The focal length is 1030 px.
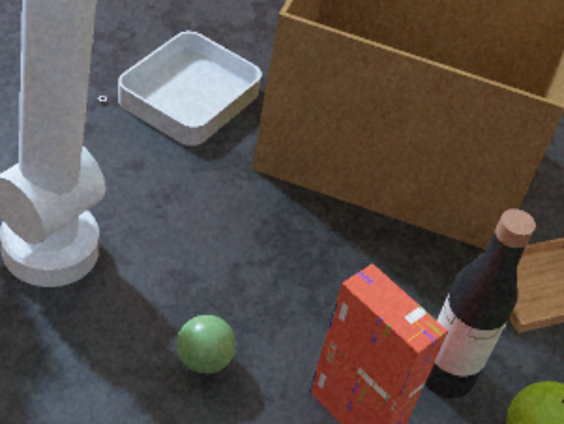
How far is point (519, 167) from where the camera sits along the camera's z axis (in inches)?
42.36

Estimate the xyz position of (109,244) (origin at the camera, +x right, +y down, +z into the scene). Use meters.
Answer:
(-0.183, 0.035, 1.093)

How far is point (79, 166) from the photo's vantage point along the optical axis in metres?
0.97

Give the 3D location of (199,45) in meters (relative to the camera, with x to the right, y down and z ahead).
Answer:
(-0.105, -0.210, 1.319)

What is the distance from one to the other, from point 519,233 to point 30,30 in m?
0.43

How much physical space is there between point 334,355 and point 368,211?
0.28 metres

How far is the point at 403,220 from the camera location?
118.0 cm

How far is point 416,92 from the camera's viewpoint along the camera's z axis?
1.05m

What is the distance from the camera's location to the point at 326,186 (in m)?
1.18

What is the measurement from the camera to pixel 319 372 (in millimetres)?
970

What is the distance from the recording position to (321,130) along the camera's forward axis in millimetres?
1129

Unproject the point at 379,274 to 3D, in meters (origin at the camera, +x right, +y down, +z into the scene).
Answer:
(0.085, 0.055, 0.890)

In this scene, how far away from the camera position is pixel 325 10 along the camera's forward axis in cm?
126.0

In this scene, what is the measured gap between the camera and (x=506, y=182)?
1.09 metres
